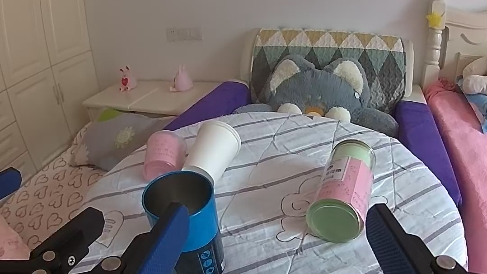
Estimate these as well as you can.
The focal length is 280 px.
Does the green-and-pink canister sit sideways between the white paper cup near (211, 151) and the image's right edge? yes
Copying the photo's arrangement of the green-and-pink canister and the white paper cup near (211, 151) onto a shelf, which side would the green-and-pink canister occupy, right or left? right
